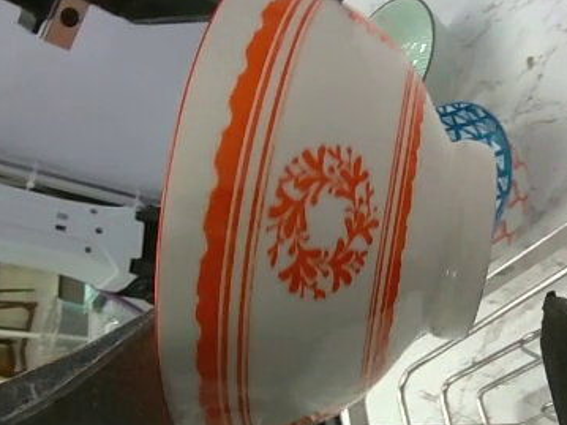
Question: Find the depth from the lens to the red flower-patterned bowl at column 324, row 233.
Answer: Approximately 11 centimetres.

